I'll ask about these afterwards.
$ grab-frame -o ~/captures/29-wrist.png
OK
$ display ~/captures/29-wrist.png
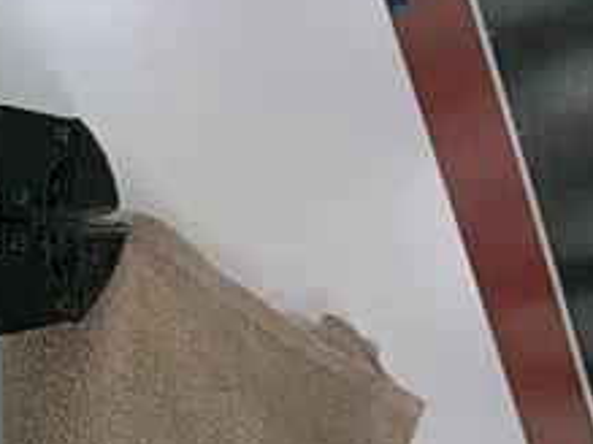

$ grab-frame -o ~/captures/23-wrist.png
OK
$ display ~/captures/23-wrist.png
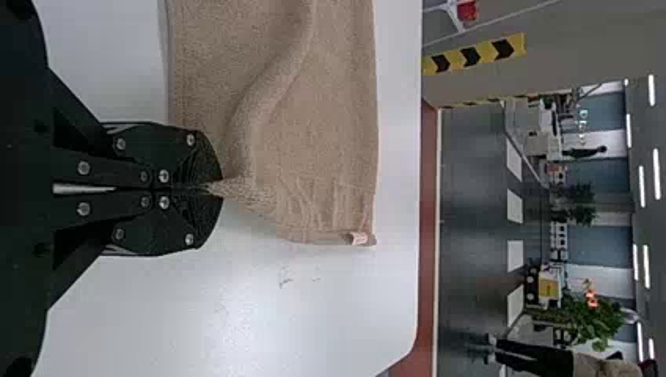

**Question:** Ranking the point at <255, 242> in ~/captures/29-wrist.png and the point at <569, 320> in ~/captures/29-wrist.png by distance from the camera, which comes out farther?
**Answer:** The point at <569, 320> in ~/captures/29-wrist.png.

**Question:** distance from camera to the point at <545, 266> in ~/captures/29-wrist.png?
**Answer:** Roughly 2886 mm from the viewpoint.

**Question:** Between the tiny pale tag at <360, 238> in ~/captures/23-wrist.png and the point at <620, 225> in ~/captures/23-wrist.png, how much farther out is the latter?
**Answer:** 11725 mm farther.

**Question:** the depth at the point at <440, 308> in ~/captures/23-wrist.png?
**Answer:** Somewhere near 3065 mm.

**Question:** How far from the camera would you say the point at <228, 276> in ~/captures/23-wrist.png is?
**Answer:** Depth: 271 mm.

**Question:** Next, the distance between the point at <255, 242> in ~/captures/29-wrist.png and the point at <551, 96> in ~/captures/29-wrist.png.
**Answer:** My estimate is 3587 mm.

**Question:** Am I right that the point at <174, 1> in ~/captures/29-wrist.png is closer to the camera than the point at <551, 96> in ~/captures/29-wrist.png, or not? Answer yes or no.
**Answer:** Yes

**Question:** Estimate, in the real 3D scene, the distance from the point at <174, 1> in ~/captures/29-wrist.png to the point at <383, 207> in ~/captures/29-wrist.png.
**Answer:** I'd say 182 mm.

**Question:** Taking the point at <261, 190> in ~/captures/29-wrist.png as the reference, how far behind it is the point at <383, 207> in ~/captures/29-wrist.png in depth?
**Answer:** The point at <383, 207> in ~/captures/29-wrist.png sits 77 mm further back.

